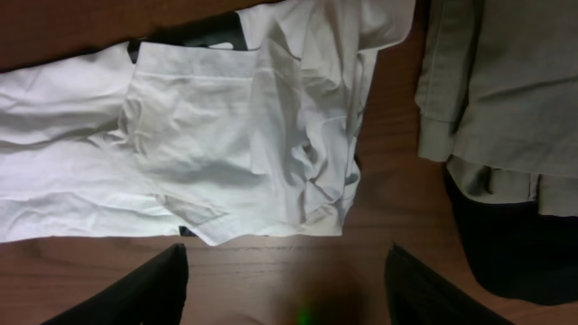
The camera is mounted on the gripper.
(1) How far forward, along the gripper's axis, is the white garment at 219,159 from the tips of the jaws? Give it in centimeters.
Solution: Around 13.1 centimeters
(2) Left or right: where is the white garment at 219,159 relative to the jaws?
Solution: Left
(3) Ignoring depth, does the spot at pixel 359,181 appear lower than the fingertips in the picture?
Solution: Nope
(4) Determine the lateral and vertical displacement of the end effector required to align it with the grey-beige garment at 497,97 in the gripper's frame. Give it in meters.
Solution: 0.128 meters right and 0.033 meters up
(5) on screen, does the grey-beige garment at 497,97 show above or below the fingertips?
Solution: Above
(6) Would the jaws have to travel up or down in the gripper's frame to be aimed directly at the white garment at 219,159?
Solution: Down
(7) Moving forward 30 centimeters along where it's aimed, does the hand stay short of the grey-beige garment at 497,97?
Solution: Nope
